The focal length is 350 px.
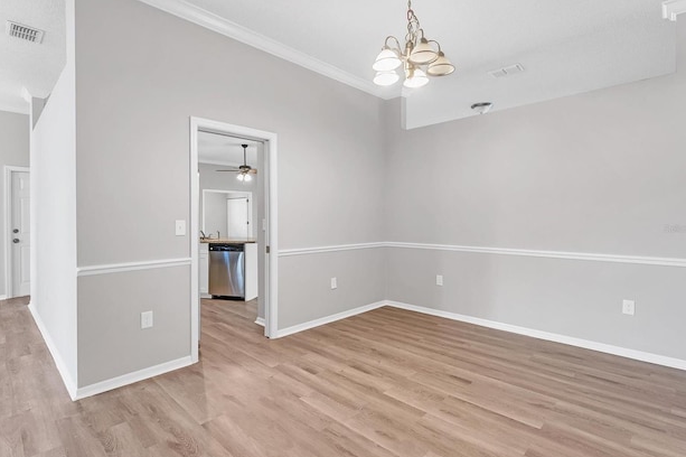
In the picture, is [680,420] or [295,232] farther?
[295,232]

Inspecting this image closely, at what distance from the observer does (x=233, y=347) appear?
3.45 metres

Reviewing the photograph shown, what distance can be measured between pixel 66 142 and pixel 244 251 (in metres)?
2.94

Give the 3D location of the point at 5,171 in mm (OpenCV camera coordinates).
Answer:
(-5139, -861, 5367)

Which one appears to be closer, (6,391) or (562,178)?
(6,391)

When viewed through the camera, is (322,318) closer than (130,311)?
No

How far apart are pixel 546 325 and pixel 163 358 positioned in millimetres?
3710

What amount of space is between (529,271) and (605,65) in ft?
7.46

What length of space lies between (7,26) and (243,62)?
213cm

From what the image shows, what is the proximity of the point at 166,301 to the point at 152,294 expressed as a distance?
133 millimetres

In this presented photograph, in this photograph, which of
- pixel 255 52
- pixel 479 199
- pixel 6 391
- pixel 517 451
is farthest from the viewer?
pixel 479 199

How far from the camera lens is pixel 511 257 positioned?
392 centimetres

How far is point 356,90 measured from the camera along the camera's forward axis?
4631 millimetres

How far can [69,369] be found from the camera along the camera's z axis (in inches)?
105

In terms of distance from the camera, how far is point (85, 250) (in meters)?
2.52

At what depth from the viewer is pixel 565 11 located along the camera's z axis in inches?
118

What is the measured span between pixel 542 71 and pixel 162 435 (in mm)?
4843

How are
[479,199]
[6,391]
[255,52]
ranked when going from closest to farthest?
[6,391], [255,52], [479,199]

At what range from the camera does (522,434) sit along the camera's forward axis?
2050 millimetres

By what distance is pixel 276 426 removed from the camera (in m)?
2.15

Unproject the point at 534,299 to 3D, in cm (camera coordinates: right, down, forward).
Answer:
(206, 76, 375)

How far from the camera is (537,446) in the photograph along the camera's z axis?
1939 mm

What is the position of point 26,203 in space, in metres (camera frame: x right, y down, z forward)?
(-5.02, -0.40, 5.60)
